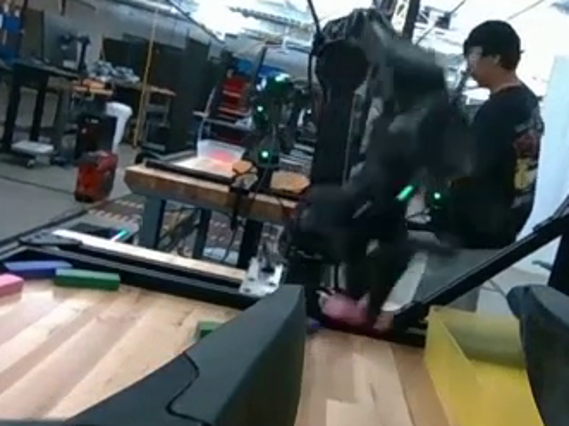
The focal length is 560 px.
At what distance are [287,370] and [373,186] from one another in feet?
1.485

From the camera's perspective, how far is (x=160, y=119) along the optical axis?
211.39 inches

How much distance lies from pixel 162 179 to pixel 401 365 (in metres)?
1.287

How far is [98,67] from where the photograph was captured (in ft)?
17.606

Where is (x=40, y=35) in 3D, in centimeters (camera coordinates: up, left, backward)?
(159.5, 215.0, -536.0)

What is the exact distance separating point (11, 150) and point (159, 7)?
6.297 ft

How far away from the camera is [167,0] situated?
5235 mm

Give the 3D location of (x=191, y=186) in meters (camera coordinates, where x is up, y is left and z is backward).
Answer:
(0.084, 0.283, -1.826)

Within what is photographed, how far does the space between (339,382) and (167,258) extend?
1.309ft

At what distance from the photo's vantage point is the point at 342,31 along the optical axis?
0.751 m

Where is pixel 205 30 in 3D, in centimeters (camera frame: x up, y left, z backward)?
(165.8, 69.0, -521.2)

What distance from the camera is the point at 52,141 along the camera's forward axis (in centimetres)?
574.3

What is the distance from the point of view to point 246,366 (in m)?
0.073

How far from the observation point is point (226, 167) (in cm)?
221.1

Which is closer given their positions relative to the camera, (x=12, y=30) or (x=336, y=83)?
(x=336, y=83)

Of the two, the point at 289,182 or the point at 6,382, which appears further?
the point at 289,182

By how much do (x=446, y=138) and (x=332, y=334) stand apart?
0.354 metres

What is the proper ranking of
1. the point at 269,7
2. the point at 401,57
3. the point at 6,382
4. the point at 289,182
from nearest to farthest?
the point at 6,382
the point at 401,57
the point at 289,182
the point at 269,7

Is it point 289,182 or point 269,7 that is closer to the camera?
point 289,182

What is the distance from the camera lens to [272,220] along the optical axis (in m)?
1.809

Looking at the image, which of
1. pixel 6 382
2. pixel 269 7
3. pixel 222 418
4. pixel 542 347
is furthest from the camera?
pixel 269 7

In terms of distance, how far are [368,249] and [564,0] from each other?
4.522 meters

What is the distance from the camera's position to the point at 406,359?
70.8 cm
